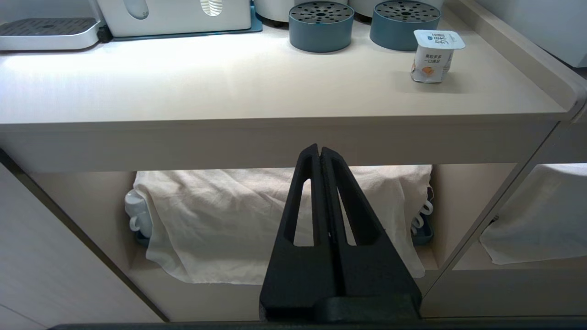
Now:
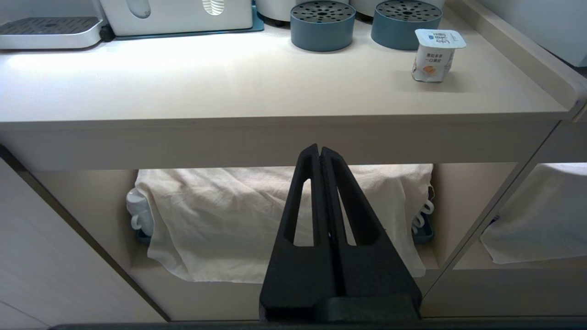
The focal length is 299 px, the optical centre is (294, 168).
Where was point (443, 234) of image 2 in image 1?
[442, 235]
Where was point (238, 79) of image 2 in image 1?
[237, 81]
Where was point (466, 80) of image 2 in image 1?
[465, 81]
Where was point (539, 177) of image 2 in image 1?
[538, 178]
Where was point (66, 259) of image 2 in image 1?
[64, 261]
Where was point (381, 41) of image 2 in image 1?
[380, 41]
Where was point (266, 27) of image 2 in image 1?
[264, 28]
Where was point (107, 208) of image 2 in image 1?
[105, 210]
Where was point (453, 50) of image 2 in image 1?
[452, 51]
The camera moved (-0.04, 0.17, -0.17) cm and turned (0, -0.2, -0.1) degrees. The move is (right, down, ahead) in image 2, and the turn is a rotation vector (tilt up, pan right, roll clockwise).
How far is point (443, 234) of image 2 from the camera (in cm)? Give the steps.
Same point in image 1: (442, 235)
Lens distortion: small
Corrected for the turn = (442, 235) rotated by (0, 0.2, 0.1) degrees = (443, 235)
Disparity in y = 235 - 234 = 1 px, too small to triangulate
Estimated depth ≈ 74.9 cm
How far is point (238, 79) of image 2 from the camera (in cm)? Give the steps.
Same point in image 1: (237, 81)
Lens distortion: small
Corrected for the turn = (237, 81) rotated by (0, 0.2, 0.1) degrees = (238, 81)
Disparity in y = 81 - 79 = 2 px, too small to triangulate
Estimated depth ≈ 47.3 cm
